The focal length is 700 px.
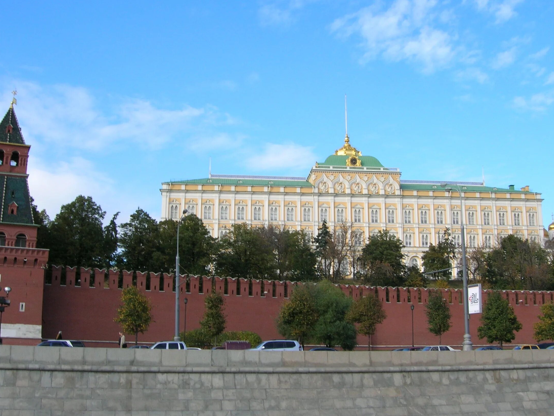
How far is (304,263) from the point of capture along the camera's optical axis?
58968 millimetres

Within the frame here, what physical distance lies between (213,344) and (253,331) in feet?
20.4

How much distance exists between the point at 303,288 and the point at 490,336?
12886 mm

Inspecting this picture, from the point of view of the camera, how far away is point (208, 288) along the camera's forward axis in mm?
43771

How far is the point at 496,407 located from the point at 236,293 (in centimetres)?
2398

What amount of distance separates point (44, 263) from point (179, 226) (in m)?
14.2

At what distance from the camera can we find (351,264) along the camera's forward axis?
6764 centimetres

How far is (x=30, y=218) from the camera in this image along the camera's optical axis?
129 ft

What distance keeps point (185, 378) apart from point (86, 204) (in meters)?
33.2

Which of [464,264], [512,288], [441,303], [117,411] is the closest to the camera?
[117,411]

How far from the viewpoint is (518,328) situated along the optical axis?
45.6 metres

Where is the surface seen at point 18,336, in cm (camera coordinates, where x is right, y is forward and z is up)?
(-1342, 3649, -664)

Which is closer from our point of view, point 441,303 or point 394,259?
point 441,303

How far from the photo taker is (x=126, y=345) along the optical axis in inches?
1472

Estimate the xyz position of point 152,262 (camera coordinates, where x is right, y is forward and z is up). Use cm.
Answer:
(-903, 5084, -393)

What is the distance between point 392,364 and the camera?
21892mm

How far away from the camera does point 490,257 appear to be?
218ft

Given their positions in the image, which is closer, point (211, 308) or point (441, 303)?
point (211, 308)

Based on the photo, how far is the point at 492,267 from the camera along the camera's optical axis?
65.7 m

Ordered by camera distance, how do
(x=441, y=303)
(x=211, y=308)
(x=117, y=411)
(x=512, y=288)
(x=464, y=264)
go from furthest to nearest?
1. (x=512, y=288)
2. (x=441, y=303)
3. (x=211, y=308)
4. (x=464, y=264)
5. (x=117, y=411)

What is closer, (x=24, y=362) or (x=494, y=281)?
(x=24, y=362)

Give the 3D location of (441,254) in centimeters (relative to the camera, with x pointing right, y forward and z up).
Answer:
(1596, 6827, -447)

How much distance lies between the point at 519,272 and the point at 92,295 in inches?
1531
